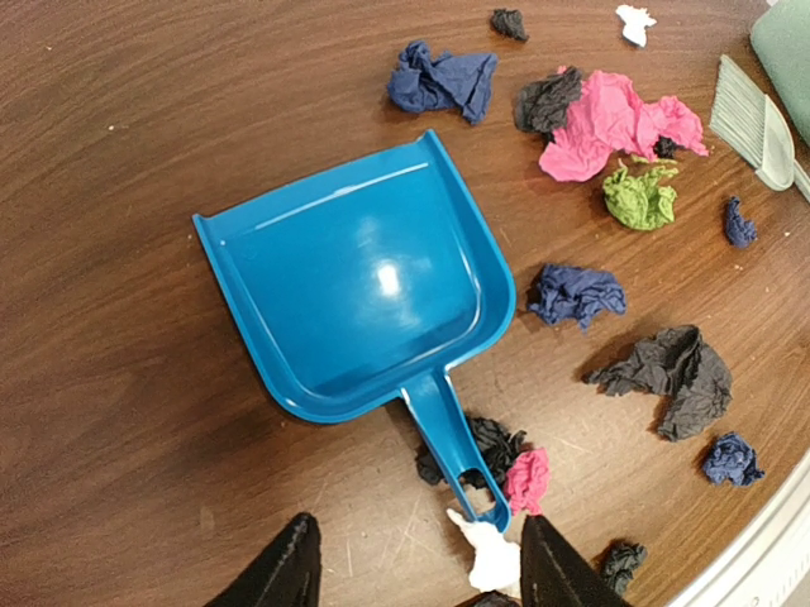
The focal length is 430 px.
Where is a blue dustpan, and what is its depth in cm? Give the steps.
Pixel: (363, 277)
Edges: (279, 402), (514, 302)
Apparent size = sqrt((514 - 279)^2 + (402 - 302)^2) = 255 px
Physical size ≈ 10.9 cm
Distance from the camera = focal length * physical size / apparent size = 430 * 10.9 / 255 = 18.4 cm
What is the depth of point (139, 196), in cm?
18.0
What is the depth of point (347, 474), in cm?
18.4
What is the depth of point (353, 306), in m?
0.19
